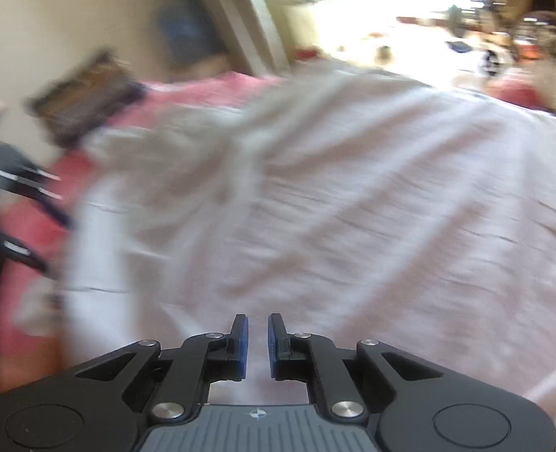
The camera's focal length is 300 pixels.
How far is the surface at (x=405, y=12) from where the picture was taken?
217.9 cm.
Which is at less depth: the surface at (x=388, y=390) or the surface at (x=158, y=213)?
The surface at (x=388, y=390).
camera to the surface at (x=103, y=87) longer than camera to the surface at (x=410, y=374)? True or false?
True.
How far from the camera would you say the surface at (x=481, y=238) is?
17.6 cm.
how far is it the surface at (x=405, y=12) to the surface at (x=158, y=213)
304.5 cm.
